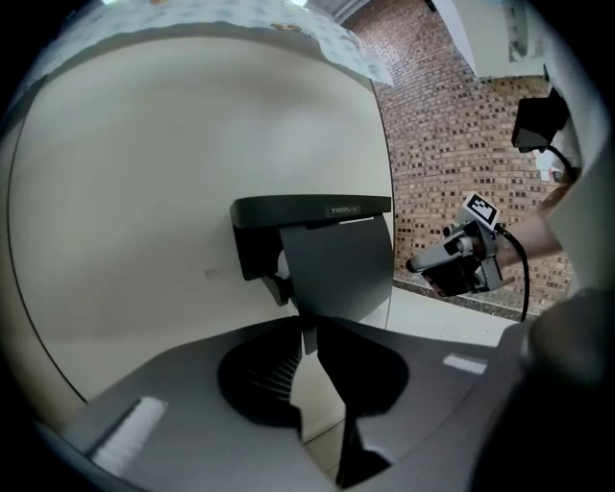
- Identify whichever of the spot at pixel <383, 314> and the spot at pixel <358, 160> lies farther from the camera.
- the spot at pixel <383, 314>
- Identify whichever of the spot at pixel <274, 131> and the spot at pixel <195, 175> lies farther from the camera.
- the spot at pixel <274, 131>
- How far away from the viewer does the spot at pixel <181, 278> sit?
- about 13.9 centimetres
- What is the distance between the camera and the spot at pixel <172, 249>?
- about 13.2 centimetres
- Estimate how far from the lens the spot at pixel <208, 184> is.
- about 14.5 centimetres
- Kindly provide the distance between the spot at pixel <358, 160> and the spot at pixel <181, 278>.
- about 36.4 centimetres
